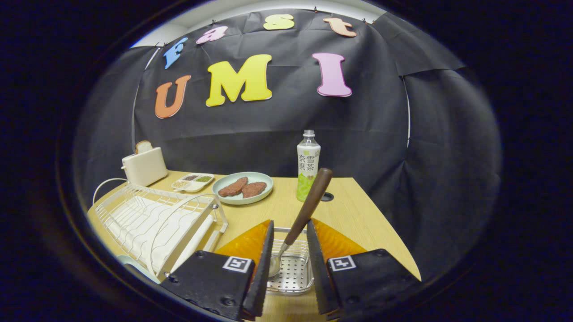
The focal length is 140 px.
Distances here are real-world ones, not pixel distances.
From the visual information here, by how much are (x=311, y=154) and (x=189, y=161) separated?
662 mm

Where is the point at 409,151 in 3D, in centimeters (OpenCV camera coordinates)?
(58.2, -7.2, 52.2)

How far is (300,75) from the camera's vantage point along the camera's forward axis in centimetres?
51.4

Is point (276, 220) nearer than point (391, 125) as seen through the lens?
Yes

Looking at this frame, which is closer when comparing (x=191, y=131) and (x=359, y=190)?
(x=359, y=190)

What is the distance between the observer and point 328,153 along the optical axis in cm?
60.4

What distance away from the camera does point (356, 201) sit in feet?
1.263

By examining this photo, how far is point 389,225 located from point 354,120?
49.7 cm

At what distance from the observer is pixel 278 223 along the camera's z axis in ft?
0.966

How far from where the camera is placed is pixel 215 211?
248 mm

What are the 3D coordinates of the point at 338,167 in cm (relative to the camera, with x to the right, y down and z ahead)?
(21.1, 1.2, 61.7)

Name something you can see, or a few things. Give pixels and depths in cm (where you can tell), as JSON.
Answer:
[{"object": "spoon", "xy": [301, 219]}, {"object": "metal basket", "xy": [291, 273]}, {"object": "counter", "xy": [358, 214], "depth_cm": 32.0}]

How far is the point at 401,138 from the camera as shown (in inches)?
21.15

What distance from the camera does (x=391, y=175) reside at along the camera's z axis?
0.594 meters

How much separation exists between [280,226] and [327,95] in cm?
57.8

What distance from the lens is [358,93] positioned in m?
0.521

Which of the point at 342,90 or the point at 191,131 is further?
the point at 191,131

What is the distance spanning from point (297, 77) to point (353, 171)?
0.546m
